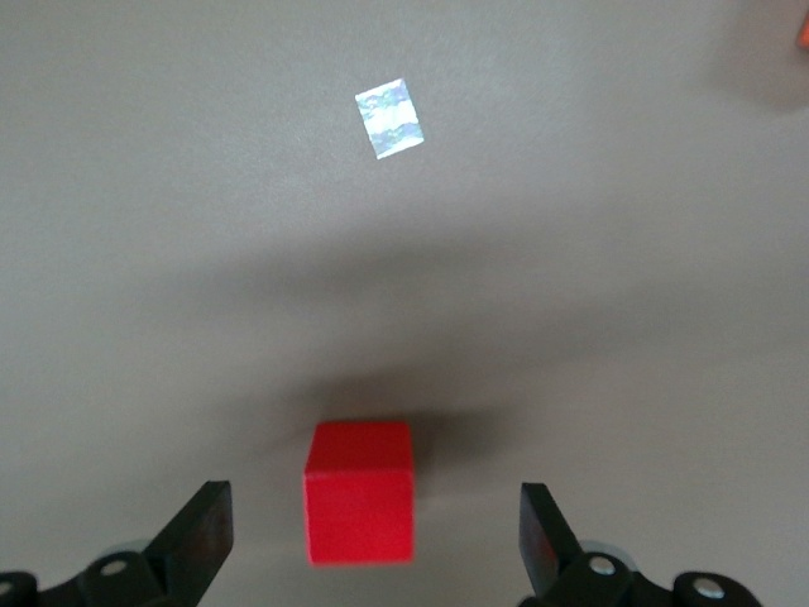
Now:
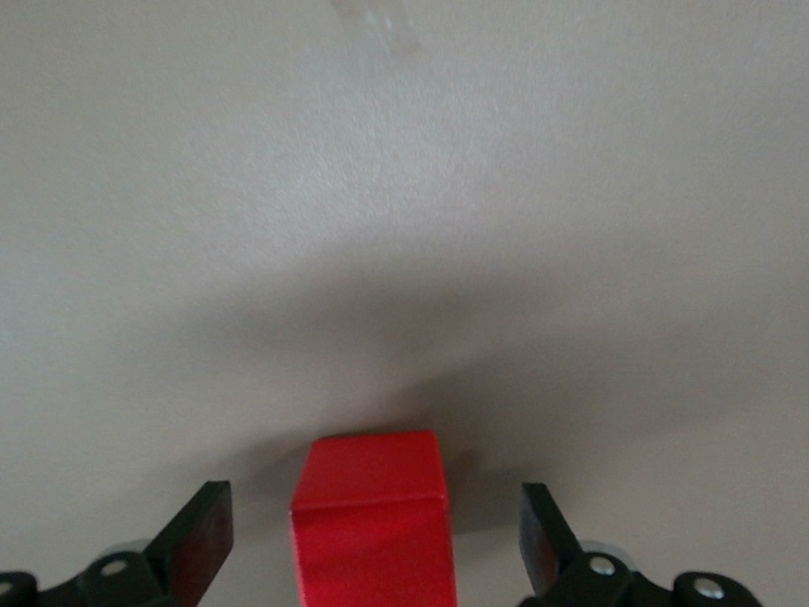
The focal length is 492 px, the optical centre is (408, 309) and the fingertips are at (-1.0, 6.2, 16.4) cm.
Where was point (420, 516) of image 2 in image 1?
[396, 483]
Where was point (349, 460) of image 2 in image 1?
[347, 440]
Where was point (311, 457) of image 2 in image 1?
[317, 435]
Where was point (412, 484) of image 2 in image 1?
[392, 461]
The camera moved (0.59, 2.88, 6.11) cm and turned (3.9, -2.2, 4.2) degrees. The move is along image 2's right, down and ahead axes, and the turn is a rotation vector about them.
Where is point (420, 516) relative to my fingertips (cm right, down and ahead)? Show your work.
In image 1: (396, 483)
Lens distortion: small
Without the rotation = (396, 483) rotated by (-3.9, 2.2, -4.2) degrees = (429, 521)
Shift in x = 429 - 420 = 9 px, too small to triangulate
Depth by eye ~ 14.7 cm
Right of the camera = (x - centre x) * depth / focal length = (420 - 408) * 14.7 / 492 = 0.4 cm
Down from the camera = (y - centre y) * depth / focal length = (516 - 309) * 14.7 / 492 = 6.2 cm
From the fingertips = (right, down, depth) - fingertips = (0.4, 6.2, 14.7) - (-1.0, 6.2, 16.4) = (1.4, 0.0, -1.7) cm
Between the fingers? yes
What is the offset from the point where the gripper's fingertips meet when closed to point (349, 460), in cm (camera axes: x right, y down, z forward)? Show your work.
In image 1: (347, 440)
Lens distortion: small
Without the rotation = (347, 440) rotated by (-3.9, 2.2, -4.2) degrees = (376, 480)
Shift in x = 376 - 349 = 27 px
Pixels from centre = 376 - 408 = -32 px
Depth = (focal length * move right - pixels from centre * move ahead) / shift = (492 * 0.59 - (-32) * 6.11) / 27 = (290.28 - (-195.52)) / 27 = 485.8 / 27 = 18.0 cm
Right of the camera = (x - centre x) * depth / focal length = (349 - 408) * 18.0 / 492 = -2.2 cm
Down from the camera = (y - centre y) * depth / focal length = (460 - 309) * 18.0 / 492 = 5.5 cm
From the fingertips = (right, down, depth) - fingertips = (-2.2, 5.5, 18.0) - (-1.0, 6.2, 16.4) = (-1.2, -0.7, 1.6) cm
Between the fingers? no
